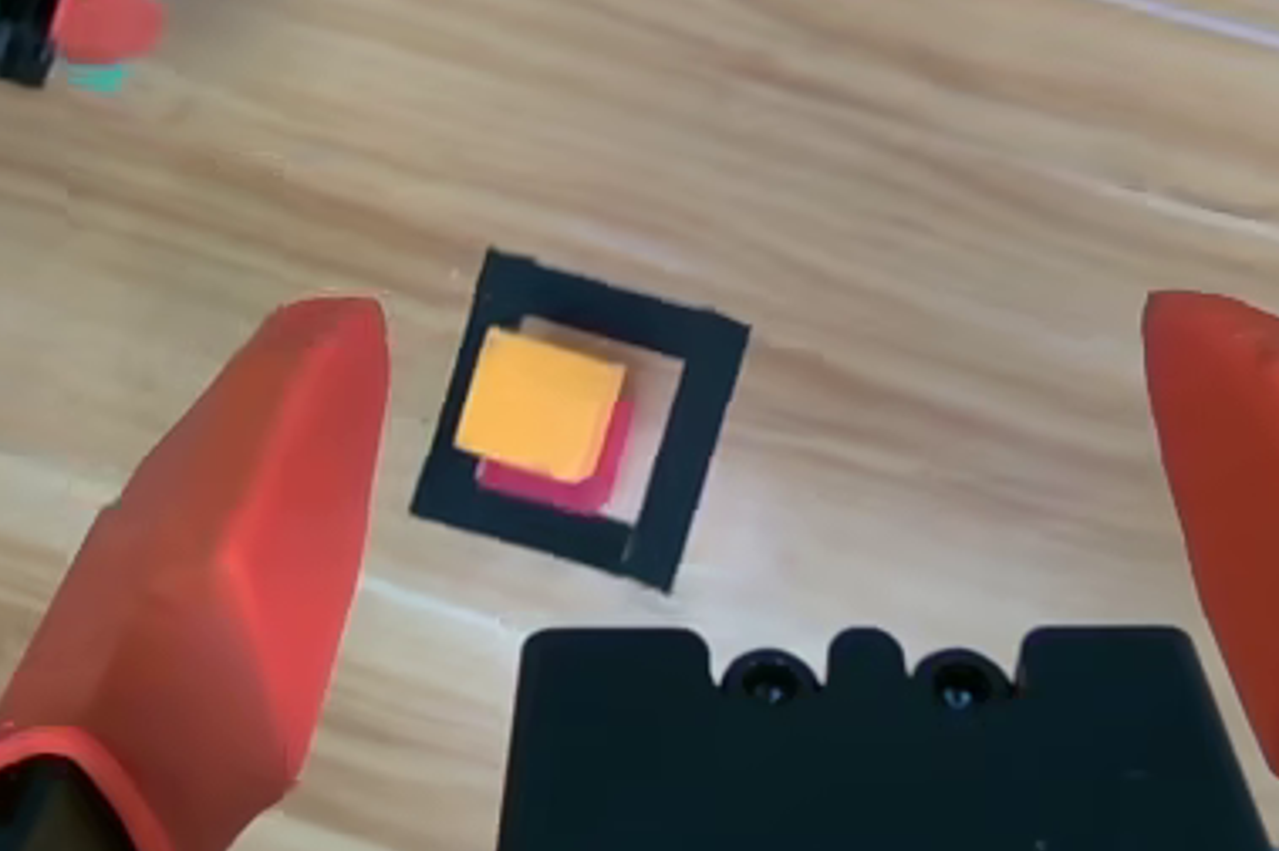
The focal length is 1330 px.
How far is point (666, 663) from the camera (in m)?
0.081
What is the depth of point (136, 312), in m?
0.503
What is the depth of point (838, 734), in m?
0.076
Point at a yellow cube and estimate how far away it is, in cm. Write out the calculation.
Position in the image: (538, 406)
Endpoints: (469, 386), (604, 428)
Size in pixels = √((604 - 469)² + (428 - 386)²) = 141 px
True size ≈ 4.4 cm
Depth = focal length × true size / size in pixels = 1330 × 4.4 / 141 = 41.5 cm
